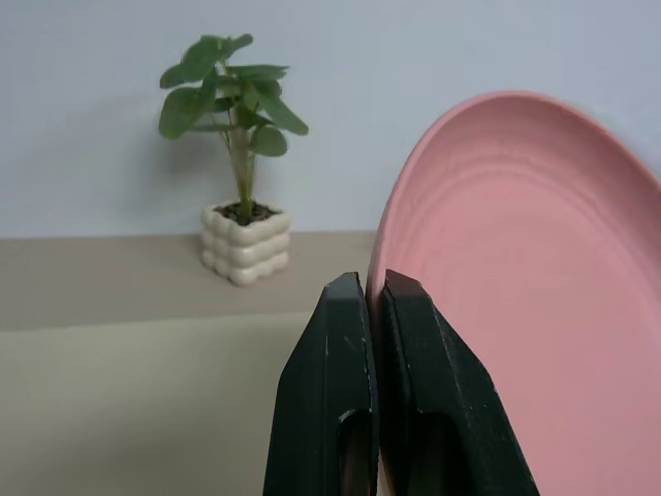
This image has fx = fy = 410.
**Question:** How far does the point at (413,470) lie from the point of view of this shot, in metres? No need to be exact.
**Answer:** Estimated at 0.06 metres.

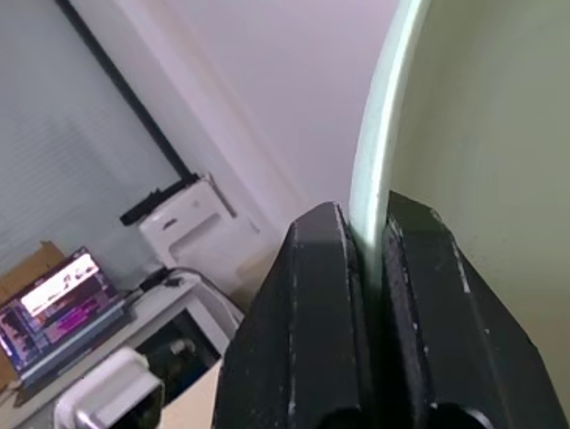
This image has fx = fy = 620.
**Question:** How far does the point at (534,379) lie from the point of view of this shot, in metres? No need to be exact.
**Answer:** Estimated at 0.06 metres.

